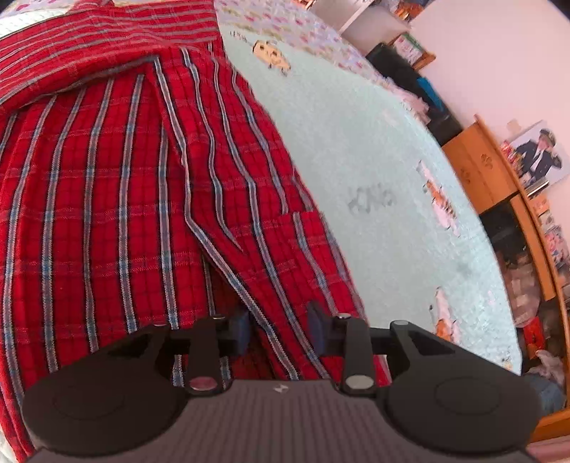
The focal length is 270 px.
- Find the distance between the wooden cabinet near [481, 171] and the camera. Report lengths in mm. No need to be exact.
- The camera is 1045 mm from the wooden cabinet near [481, 171].
- Could you work out the distance between the point at [246, 235] and the wooden cabinet near [481, 171], in mm? No need to be exact.
- Roughly 1402 mm.
- Work out how far the point at [267, 312] is from the camera's viewpoint. Report lengths in mm. No need to be exact.
- 155 mm from the camera.
- From the camera, how far is the point at [102, 67], in mm? No need to be exact.
- Depth: 148 mm.
- I want to know how far the point at [200, 163] is from the camera. Report lengths in mm. No need to be exact.
- Roughly 170 mm from the viewpoint.
- How far apart are the point at [145, 228] and the point at [200, 163] in real space, point to point, in mm? No need to be exact.
- Straight line: 58 mm.
- Is the point at [272, 253] nearer the camera than the point at [145, 228] is?
- no
